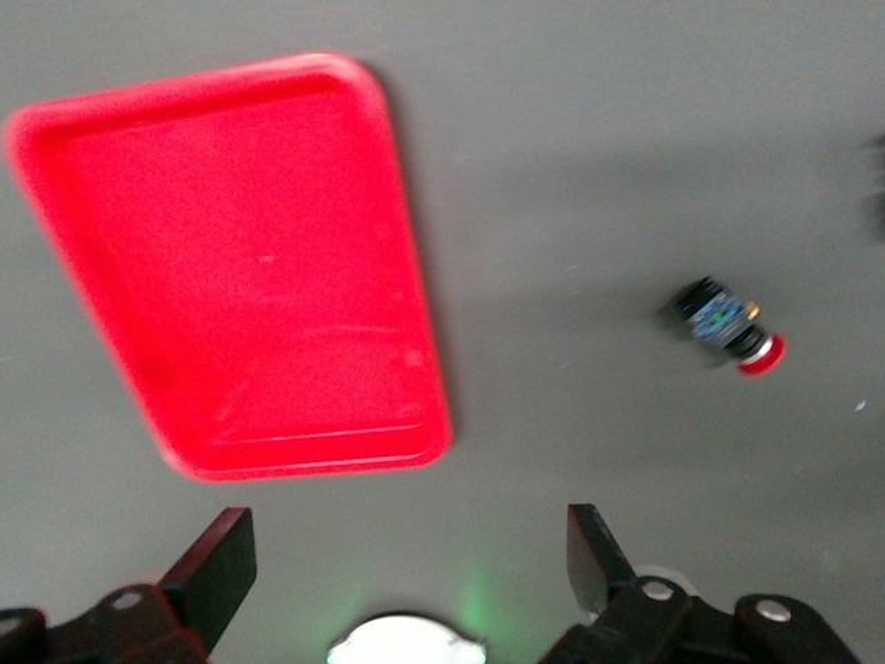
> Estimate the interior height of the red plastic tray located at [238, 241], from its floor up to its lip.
27 mm
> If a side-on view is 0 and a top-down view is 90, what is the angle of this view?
62 degrees
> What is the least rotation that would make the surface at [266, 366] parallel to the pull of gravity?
89 degrees
